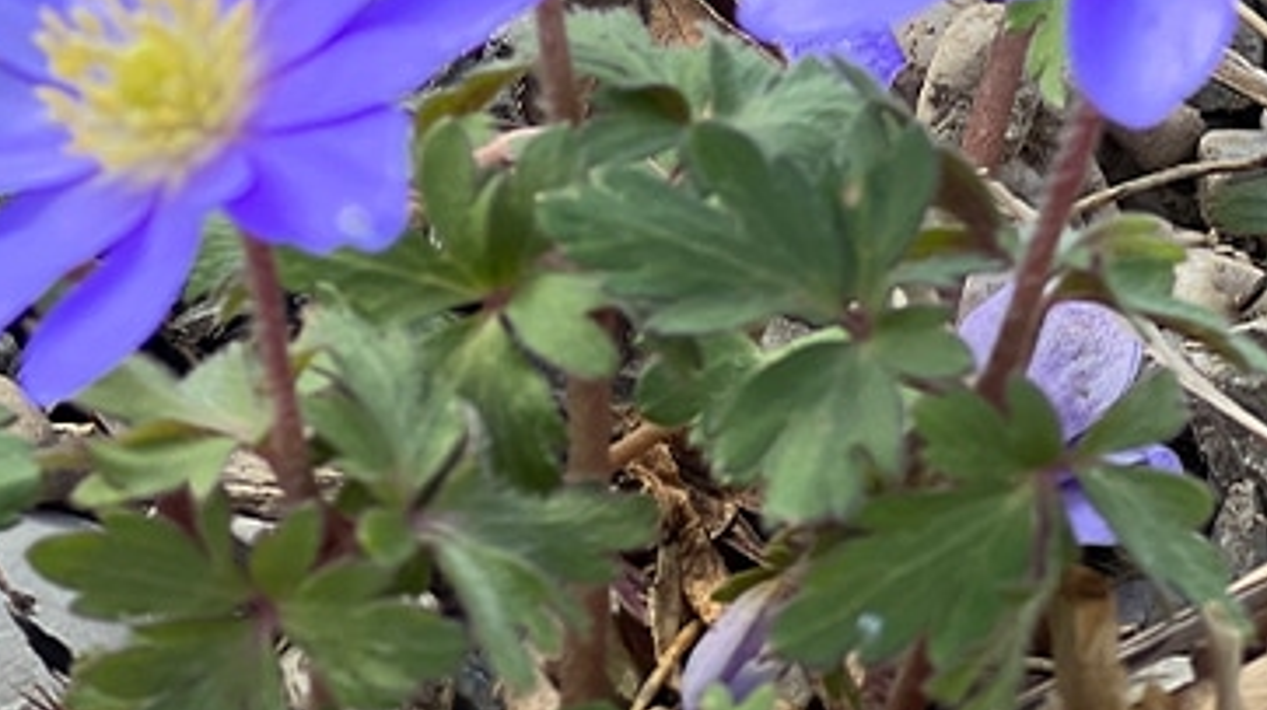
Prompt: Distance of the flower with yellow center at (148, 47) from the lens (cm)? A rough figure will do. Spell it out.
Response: Twenty centimetres.

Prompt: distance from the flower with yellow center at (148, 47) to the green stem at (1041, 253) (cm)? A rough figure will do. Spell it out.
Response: Four centimetres.

